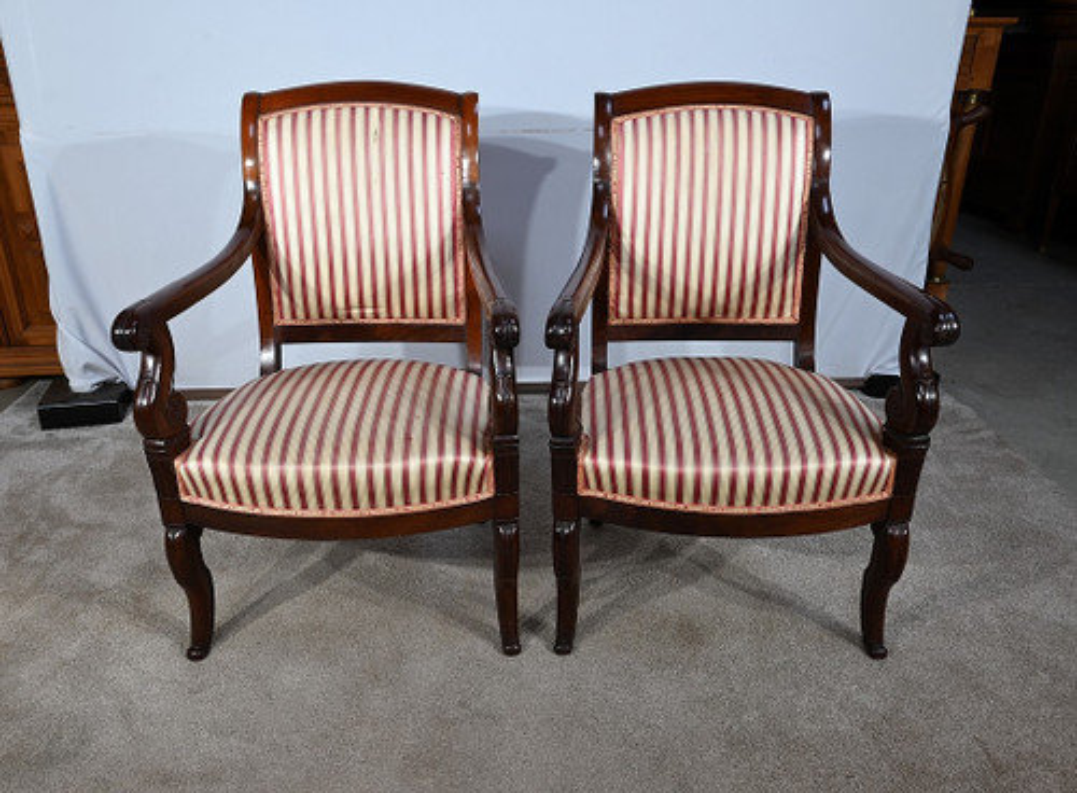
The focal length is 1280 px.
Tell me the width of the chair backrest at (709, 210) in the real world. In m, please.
0.42

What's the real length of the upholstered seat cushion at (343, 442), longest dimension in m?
0.46

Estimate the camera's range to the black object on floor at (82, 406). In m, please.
2.81

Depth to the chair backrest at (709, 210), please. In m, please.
2.14

